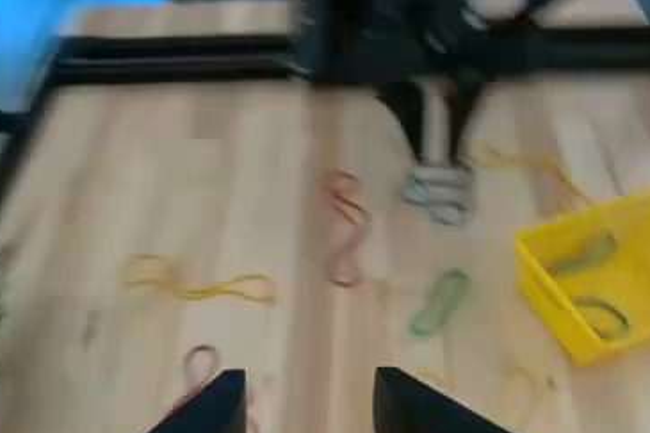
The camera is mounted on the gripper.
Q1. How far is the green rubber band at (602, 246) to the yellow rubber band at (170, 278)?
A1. 14.8 inches

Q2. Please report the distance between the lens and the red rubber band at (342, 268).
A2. 20.5 inches

